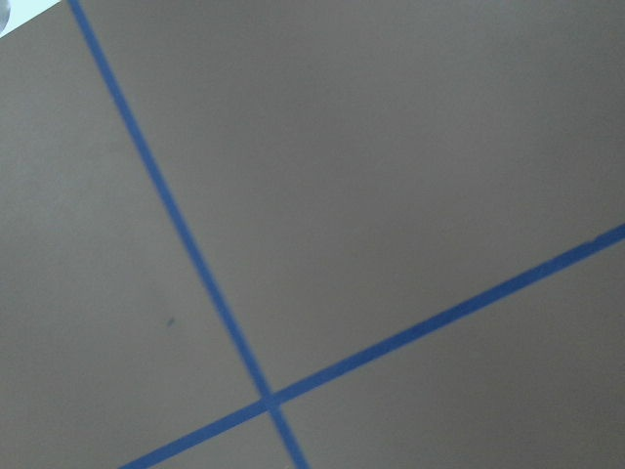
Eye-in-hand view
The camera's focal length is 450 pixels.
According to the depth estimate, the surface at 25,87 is forty centimetres from the camera.
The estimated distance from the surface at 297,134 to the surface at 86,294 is twenty-two centimetres.
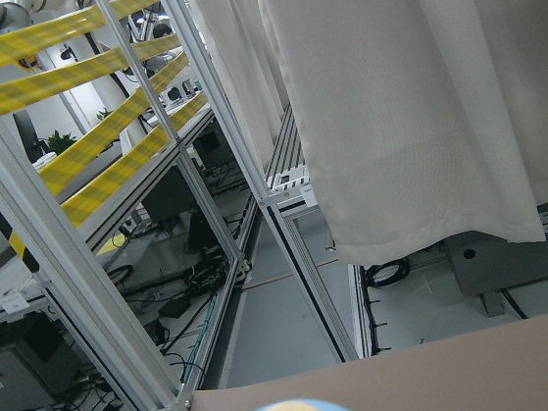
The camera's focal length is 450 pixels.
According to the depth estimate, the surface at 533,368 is thirty-seven centimetres from the camera.
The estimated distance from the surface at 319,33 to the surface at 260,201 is thirty-eight centimetres.
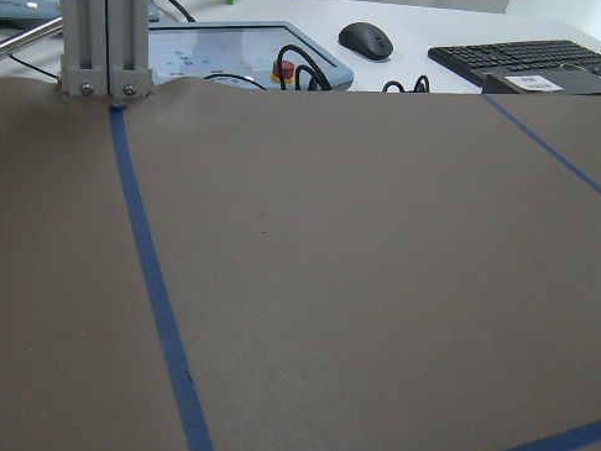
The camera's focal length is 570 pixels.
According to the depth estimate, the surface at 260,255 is thirty-five centimetres from the camera.
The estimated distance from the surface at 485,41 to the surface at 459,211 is eighty centimetres.
